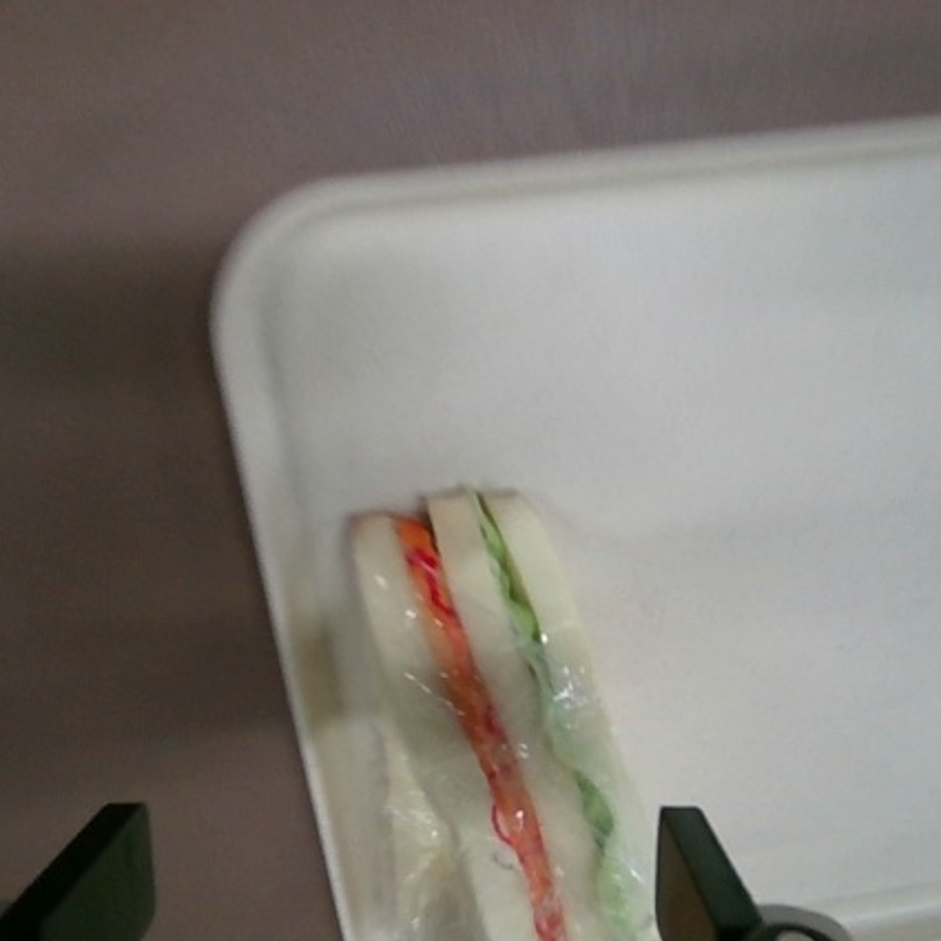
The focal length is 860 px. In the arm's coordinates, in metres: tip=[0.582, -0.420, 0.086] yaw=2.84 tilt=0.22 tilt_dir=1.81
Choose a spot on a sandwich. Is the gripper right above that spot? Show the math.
Sandwich: at (503, 778)
Going straight down, the gripper lands at: (401, 700)
Gap right in the picture ≈ 0.022 m
Gap up in the picture ≈ -0.015 m
Picture right, in the arm's axes = (cos(yaw), sin(yaw)) = (cos(2.84), sin(2.84)) = (-0.955, 0.297)
Picture up, in the arm's axes = (-sin(yaw), cos(yaw)) = (-0.297, -0.955)
Move = gap right × picture right + gap up × picture up = 0.022 × (-0.955, 0.297) + (-0.015) × (-0.297, -0.955) = (-0.017, 0.021) m
Target = tip + move = (0.582, -0.420) + (-0.017, 0.021) = (0.565, -0.399) m
Length of the move = √((-0.017)² + 0.021²) = 0.027 m
Lined up (within 0.02 m)? 0.027 ≥ 0.02, so no
